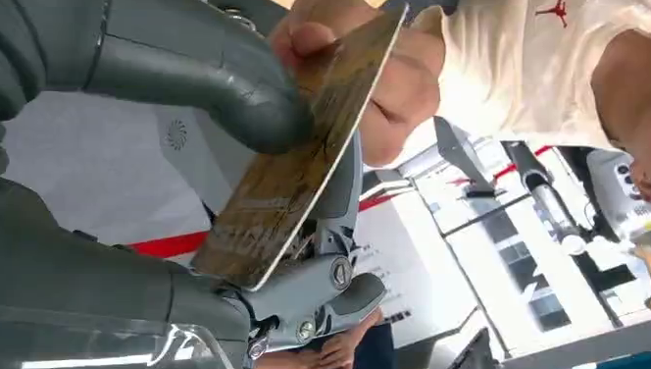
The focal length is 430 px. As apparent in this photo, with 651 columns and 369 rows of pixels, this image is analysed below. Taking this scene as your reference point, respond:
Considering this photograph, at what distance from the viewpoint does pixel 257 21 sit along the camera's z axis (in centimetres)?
175.7

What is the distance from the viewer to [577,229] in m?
1.734

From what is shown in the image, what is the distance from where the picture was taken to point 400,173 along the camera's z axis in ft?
19.417

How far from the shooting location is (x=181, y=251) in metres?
1.028

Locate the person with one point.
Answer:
(567, 32)
